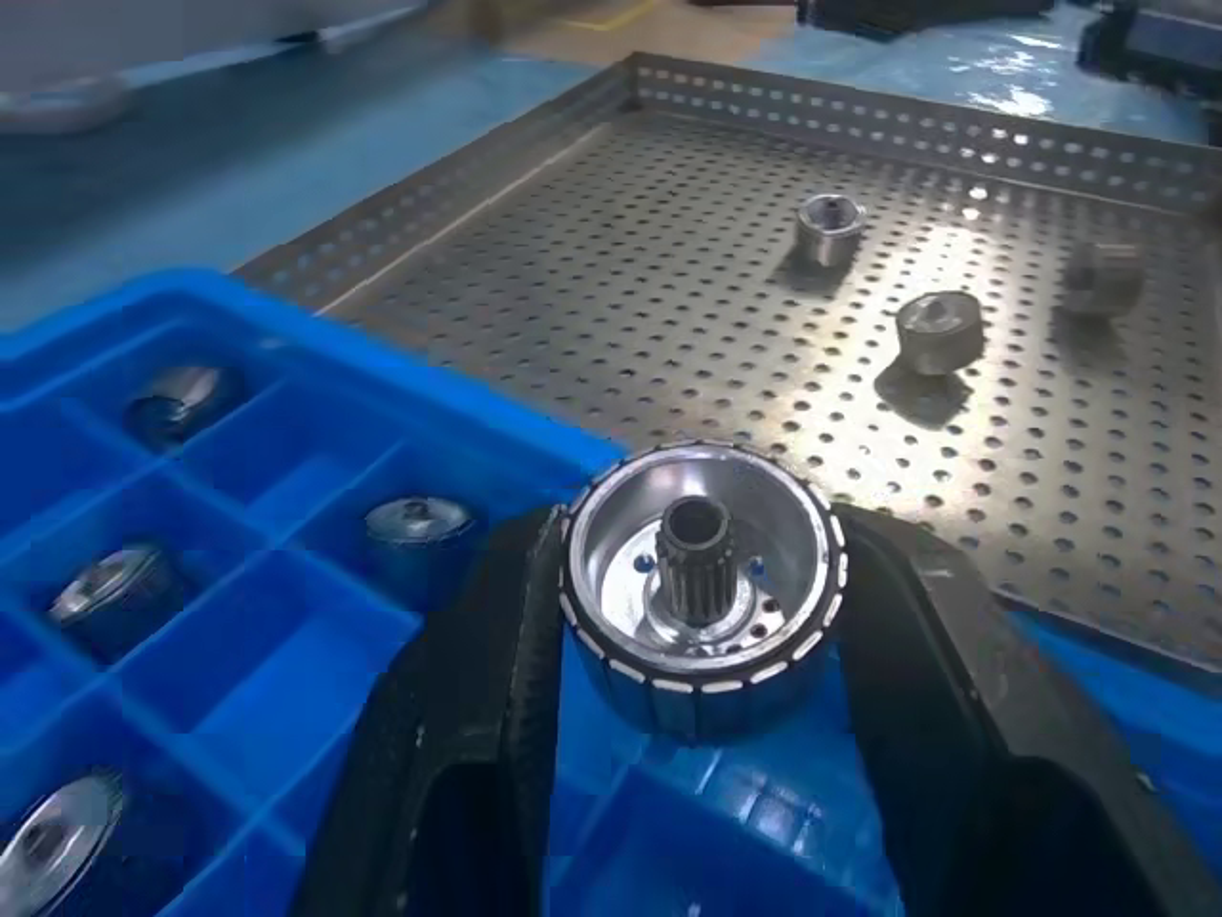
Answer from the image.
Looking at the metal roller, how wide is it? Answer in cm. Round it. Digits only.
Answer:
3
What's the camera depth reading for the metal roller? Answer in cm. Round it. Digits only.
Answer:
9
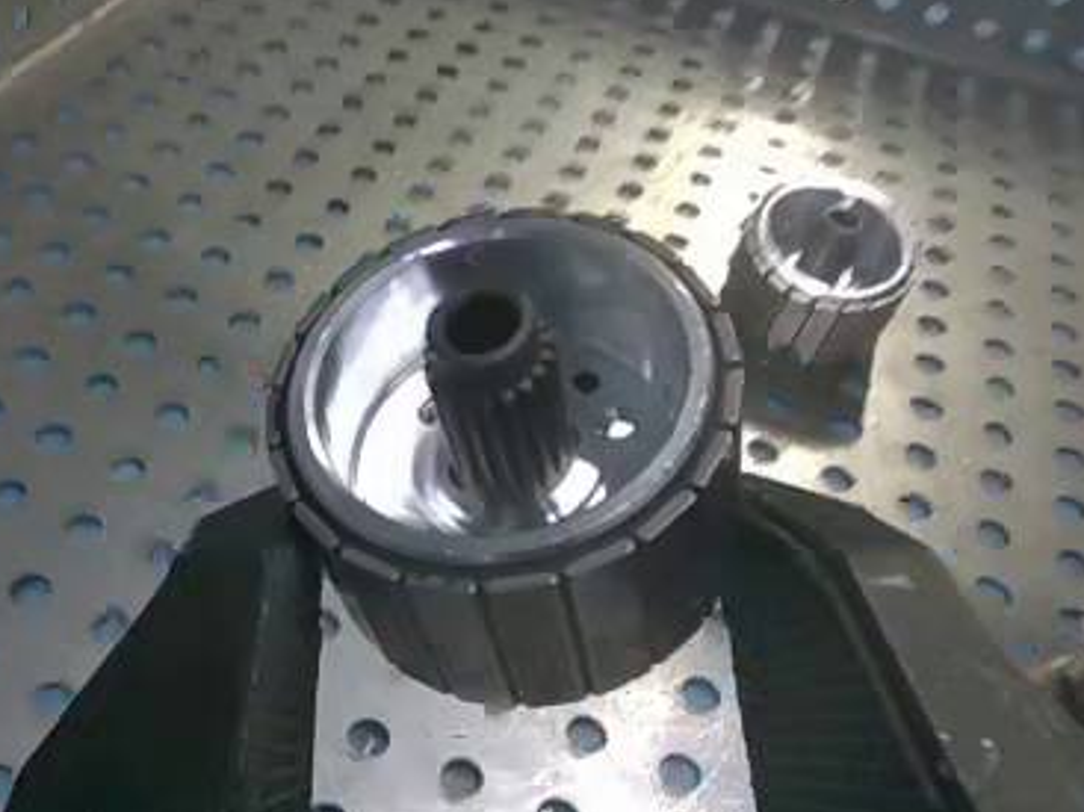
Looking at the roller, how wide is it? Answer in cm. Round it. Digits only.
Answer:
4
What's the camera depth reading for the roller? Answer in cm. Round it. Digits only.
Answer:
9
